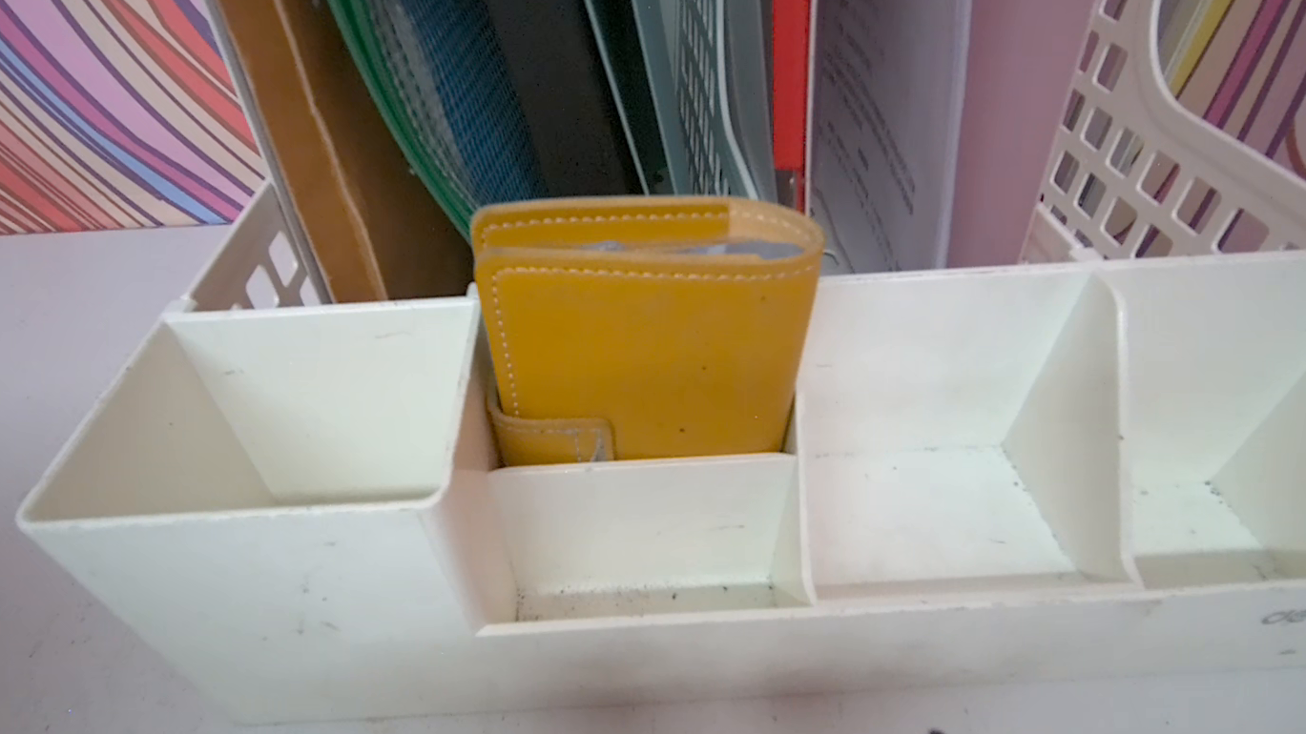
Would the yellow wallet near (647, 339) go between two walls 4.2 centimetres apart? No.
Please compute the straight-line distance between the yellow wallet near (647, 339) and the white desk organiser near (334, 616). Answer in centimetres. 8.9 centimetres.
